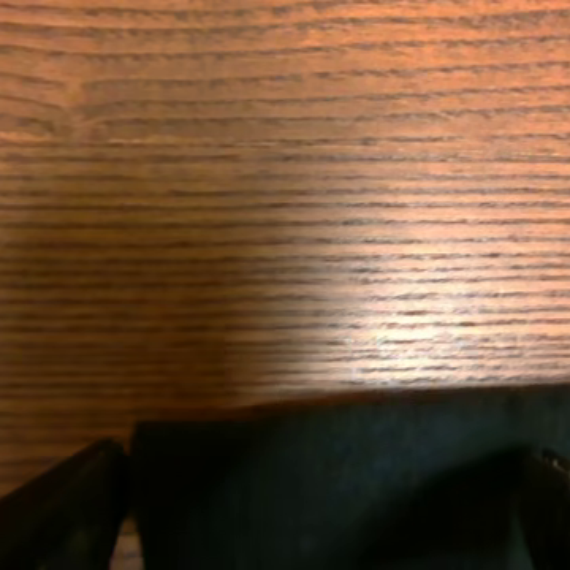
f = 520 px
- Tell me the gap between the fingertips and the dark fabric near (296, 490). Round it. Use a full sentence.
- From the fingertips, the distance to the dark fabric near (296, 490) comes to 1cm.
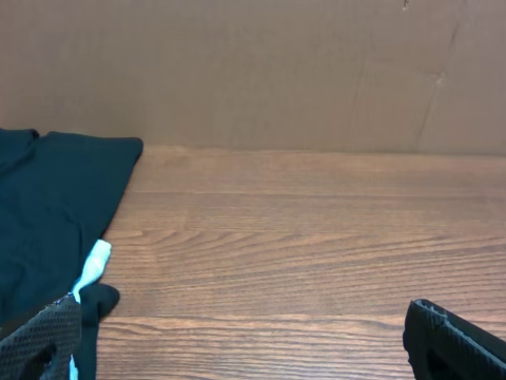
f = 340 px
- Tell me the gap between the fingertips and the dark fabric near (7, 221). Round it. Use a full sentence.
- From the fingertips, the distance to the dark fabric near (7, 221) comes to 34cm.
